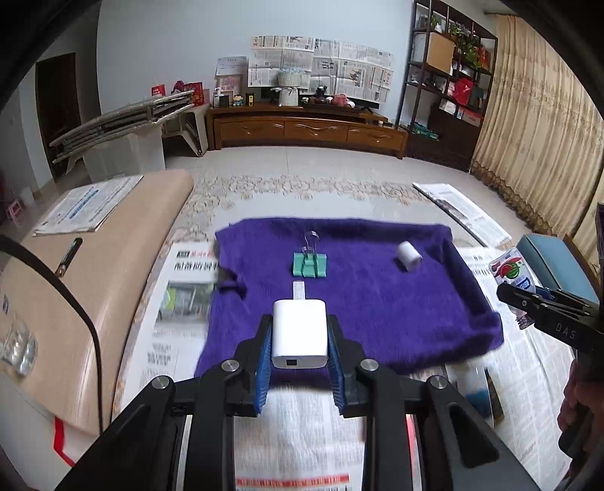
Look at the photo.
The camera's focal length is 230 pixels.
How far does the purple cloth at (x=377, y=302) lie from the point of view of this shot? 0.270 metres
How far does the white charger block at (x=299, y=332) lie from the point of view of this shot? 0.101 metres
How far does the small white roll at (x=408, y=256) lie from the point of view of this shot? 0.302 metres
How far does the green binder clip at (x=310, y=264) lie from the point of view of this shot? 0.290 metres
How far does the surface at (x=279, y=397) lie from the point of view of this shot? 0.191 metres
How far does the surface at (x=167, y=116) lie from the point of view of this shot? 0.926 metres
